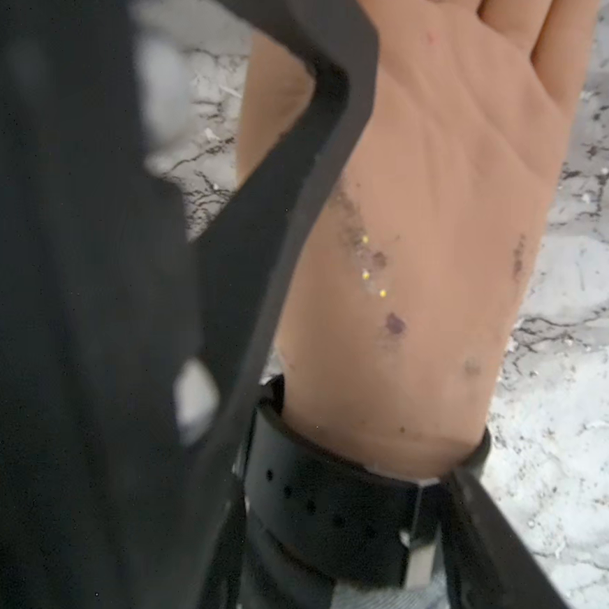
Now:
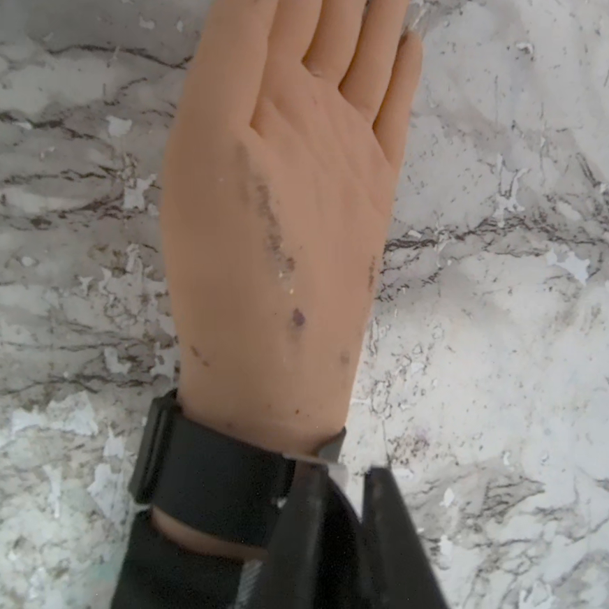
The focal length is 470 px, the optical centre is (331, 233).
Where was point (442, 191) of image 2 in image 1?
out of view
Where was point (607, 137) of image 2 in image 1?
out of view
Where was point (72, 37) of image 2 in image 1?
moved
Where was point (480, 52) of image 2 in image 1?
out of view
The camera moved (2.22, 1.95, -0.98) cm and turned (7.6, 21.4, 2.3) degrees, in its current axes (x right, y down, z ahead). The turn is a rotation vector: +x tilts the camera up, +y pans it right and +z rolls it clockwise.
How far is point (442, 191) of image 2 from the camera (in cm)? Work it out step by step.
In image 1: out of view, so can't triangulate
Depth by eye ≈ 20.0 cm
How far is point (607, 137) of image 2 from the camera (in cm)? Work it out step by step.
In image 1: out of view, so can't triangulate
Depth by eye ≈ 24.9 cm
